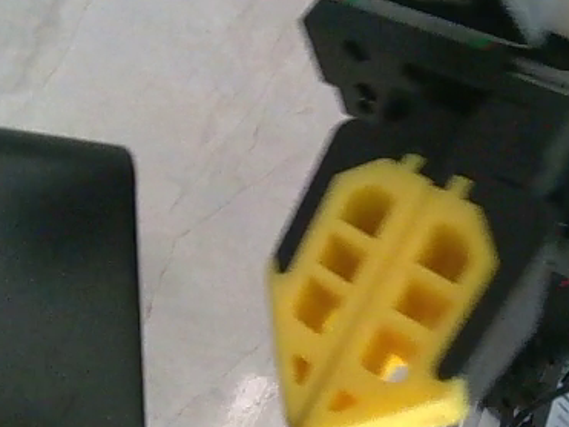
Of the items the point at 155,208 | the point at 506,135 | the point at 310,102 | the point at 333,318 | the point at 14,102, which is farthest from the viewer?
the point at 310,102

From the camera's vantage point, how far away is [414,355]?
121 millimetres

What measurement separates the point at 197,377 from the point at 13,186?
0.732ft

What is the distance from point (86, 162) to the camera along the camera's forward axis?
0.156 m

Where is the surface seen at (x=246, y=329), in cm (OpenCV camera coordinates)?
(-2.4, 7.2, 36.7)

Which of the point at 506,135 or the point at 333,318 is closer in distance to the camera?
the point at 506,135

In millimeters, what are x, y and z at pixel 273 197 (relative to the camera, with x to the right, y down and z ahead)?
(-7, -10, 403)

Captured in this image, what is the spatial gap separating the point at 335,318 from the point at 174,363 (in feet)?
0.753

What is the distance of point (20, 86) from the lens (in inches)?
12.99

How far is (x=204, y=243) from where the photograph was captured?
0.367 metres

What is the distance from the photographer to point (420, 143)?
13.0 centimetres

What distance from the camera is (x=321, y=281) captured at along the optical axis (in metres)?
0.132

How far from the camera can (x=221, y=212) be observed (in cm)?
37.8

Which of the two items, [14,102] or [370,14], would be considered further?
[14,102]

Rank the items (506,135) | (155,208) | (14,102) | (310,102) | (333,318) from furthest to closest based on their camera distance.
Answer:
(310,102)
(155,208)
(14,102)
(333,318)
(506,135)

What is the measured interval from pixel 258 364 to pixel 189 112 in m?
0.162

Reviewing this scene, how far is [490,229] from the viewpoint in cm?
11.6

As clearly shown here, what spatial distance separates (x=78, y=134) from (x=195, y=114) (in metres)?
0.076

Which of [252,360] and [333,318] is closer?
[333,318]

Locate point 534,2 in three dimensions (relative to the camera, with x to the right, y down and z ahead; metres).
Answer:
(0.041, -0.035, 0.102)

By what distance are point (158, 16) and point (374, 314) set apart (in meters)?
0.318

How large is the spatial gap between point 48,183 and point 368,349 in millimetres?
87

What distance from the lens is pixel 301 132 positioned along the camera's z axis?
1.409ft
